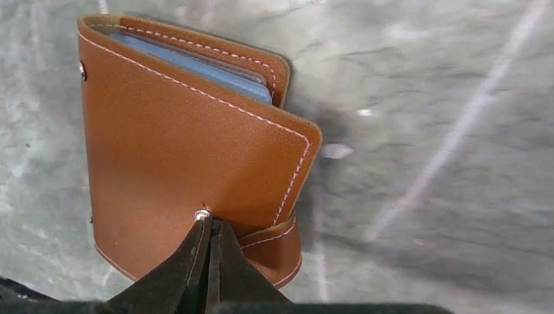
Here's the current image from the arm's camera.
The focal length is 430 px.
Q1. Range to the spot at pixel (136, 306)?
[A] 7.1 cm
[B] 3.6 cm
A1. A

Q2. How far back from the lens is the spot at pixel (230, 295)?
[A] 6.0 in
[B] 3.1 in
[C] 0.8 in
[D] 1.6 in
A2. B

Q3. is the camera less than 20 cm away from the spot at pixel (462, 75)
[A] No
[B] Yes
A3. B

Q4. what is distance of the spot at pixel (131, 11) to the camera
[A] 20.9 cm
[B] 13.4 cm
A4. B

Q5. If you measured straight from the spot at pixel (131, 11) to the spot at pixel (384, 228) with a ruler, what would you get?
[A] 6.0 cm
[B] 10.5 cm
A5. B

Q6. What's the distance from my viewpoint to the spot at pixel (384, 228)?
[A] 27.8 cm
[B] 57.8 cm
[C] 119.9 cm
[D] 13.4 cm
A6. D

